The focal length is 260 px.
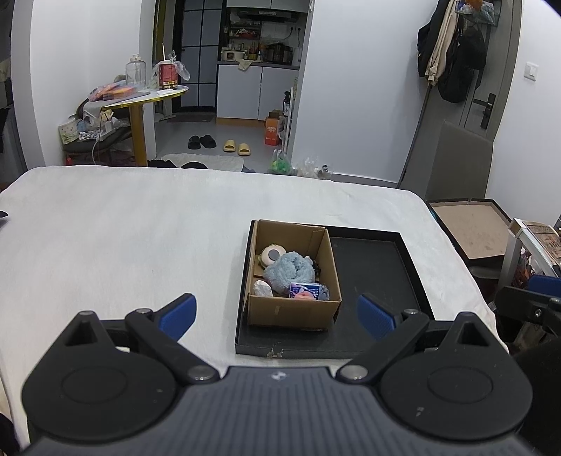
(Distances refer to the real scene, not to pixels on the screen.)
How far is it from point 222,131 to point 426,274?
7.999 feet

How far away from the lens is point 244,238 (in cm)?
64.7

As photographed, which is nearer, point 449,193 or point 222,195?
point 222,195

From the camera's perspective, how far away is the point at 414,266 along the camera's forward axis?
572 mm

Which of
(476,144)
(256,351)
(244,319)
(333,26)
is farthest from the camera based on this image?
(333,26)

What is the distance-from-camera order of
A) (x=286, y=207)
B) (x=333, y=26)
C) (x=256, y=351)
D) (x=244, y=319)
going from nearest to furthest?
(x=256, y=351), (x=244, y=319), (x=286, y=207), (x=333, y=26)

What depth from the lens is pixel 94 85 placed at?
4.245 ft

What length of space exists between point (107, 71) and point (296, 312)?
192.3 cm

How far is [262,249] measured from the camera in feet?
1.871

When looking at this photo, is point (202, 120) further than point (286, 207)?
Yes

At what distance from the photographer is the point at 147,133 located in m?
1.686

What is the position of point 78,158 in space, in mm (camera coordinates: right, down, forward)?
(-1206, -458, 1205)

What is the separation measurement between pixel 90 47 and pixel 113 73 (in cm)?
31.4

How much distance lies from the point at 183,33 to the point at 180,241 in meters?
3.145

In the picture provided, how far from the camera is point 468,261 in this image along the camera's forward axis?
64.0 centimetres

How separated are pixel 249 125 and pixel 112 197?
223.9cm

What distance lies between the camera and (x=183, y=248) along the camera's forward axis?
59.2 centimetres

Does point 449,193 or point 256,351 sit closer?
point 256,351

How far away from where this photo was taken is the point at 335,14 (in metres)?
1.146

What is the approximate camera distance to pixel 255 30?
2371mm

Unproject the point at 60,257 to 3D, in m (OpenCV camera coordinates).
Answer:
(-0.560, 0.064, 0.502)

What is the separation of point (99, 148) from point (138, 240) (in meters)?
1.023

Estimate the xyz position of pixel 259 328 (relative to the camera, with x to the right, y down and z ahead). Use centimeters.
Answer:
(-3.2, 16.9, 44.8)
